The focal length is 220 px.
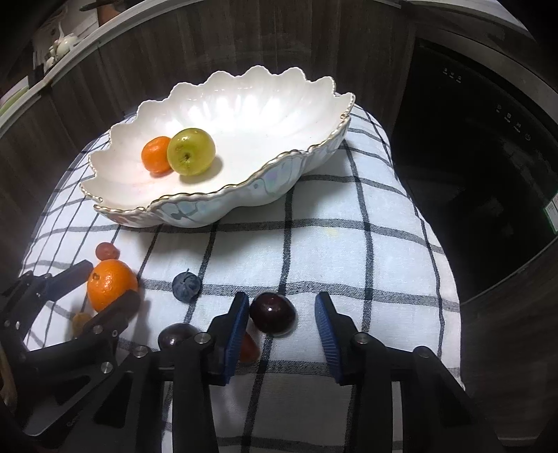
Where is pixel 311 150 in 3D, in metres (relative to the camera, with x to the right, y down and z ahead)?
(0.018, -0.056, 0.124)

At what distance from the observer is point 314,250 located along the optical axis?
15.3 centimetres

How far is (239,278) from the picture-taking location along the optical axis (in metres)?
0.146

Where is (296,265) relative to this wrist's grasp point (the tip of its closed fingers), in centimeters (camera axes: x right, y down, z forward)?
(0.9, -1.9, 1.9)

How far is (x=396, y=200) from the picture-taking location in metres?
0.173

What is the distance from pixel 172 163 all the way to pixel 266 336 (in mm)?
170

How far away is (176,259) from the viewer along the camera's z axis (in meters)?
0.157

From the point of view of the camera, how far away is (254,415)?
94mm

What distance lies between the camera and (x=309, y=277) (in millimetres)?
142

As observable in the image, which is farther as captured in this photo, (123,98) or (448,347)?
(123,98)

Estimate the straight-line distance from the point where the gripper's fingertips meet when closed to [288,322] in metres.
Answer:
0.018

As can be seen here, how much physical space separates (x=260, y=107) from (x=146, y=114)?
0.166 m

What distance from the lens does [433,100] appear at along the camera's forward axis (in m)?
0.357

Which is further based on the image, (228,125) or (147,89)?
(147,89)

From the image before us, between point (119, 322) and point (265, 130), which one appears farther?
point (265, 130)

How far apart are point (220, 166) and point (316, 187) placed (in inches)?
3.96

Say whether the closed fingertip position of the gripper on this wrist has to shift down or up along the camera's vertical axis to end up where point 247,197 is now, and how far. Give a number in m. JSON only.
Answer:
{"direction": "up", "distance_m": 0.062}

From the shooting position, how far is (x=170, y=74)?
1.506 ft

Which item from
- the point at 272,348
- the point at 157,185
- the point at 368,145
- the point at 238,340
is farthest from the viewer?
the point at 368,145

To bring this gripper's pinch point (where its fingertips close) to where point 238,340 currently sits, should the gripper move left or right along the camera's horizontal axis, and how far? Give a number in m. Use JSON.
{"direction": "left", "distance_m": 0.020}

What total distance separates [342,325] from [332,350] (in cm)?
1.3

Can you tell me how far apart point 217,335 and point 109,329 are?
7.8cm

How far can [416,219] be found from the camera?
16.5 cm

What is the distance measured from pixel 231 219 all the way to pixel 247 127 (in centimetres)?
15.0

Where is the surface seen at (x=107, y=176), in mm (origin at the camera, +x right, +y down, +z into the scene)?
(-184, -67, 164)

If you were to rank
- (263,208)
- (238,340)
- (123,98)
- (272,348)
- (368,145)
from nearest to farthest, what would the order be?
1. (238,340)
2. (272,348)
3. (263,208)
4. (368,145)
5. (123,98)

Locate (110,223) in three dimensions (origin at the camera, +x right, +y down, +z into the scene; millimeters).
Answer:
(-194, -18, 185)
